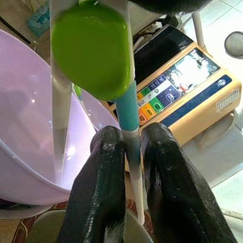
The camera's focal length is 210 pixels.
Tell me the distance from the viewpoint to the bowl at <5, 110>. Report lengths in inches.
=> Approximately 8.1 in
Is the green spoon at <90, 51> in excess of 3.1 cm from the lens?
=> Yes
